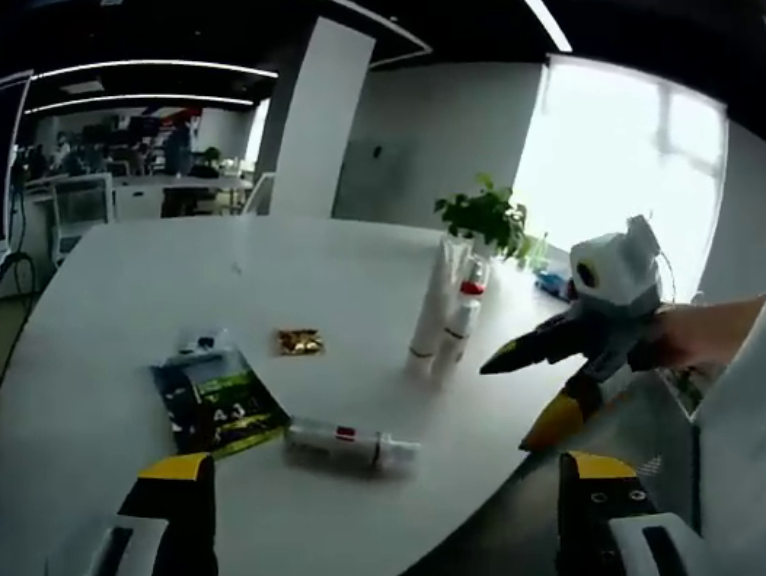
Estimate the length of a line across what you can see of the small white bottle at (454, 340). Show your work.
True size: about 13.6 cm
Endpoints: (439, 382), (475, 283)
Size in the image = sqrt((475 - 439)^2 + (382 - 283)^2) = 105 px
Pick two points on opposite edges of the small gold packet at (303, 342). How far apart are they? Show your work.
True size: about 6.1 cm
Endpoints: (278, 342), (322, 342)
Size in the image = 322 - 278 = 44 px
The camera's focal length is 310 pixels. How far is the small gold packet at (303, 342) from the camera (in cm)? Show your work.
Depth = focal length * true size / size in the image = 310 * 6.1 / 44 = 43.0 cm
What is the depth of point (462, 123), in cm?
257.3
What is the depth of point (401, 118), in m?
3.02
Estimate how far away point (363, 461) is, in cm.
25.1
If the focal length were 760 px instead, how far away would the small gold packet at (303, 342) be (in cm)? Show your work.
Depth = focal length * true size / size in the image = 760 * 6.1 / 44 = 105.4 cm
